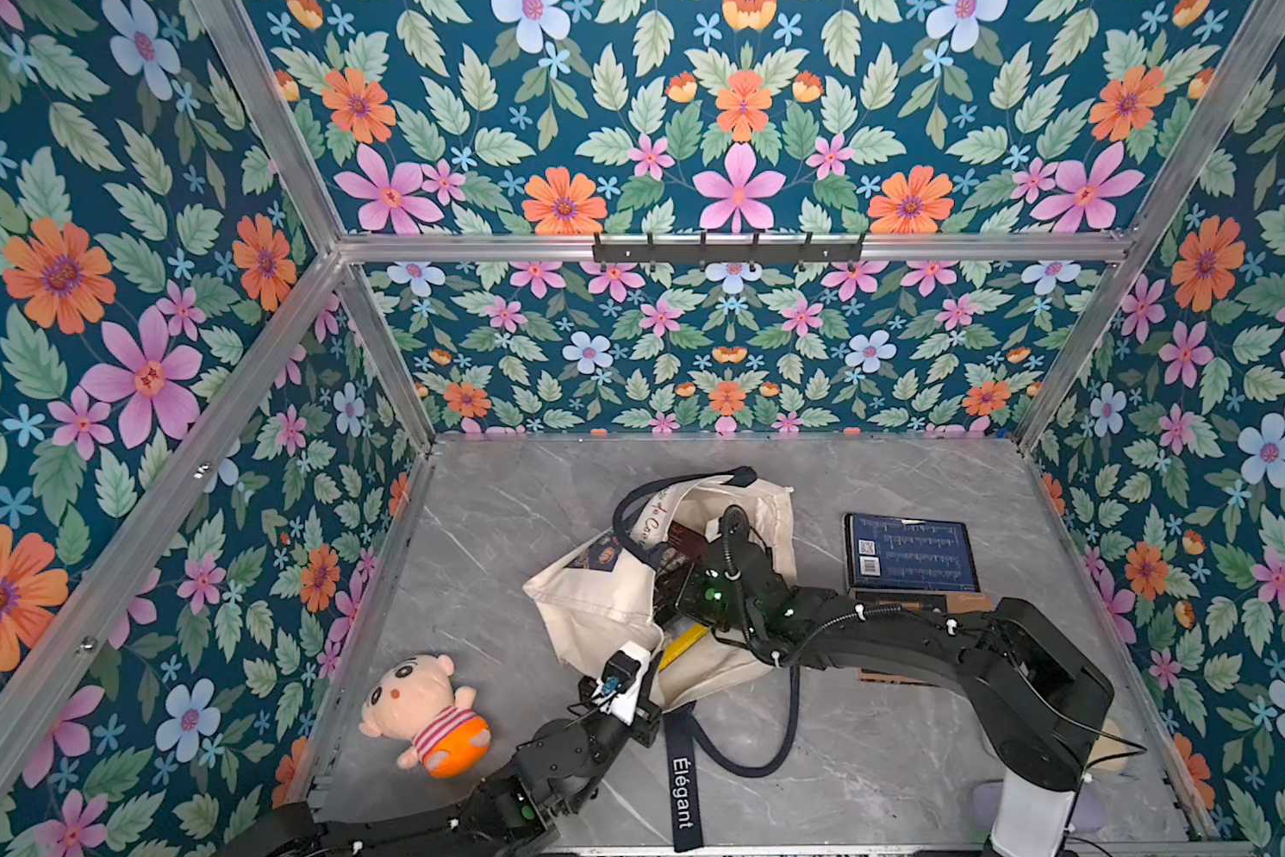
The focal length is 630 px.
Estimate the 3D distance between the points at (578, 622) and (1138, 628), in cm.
86.1
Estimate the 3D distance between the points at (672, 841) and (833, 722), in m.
0.268
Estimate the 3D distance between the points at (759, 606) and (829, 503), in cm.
48.3
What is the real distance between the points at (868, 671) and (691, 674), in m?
0.344
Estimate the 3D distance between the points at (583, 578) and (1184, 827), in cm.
83.8
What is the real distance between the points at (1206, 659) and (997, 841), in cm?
45.9
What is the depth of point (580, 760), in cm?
60.3
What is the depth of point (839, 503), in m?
1.129
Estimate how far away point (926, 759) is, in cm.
85.2
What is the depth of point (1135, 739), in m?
0.870
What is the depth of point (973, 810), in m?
0.794
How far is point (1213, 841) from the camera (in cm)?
82.9
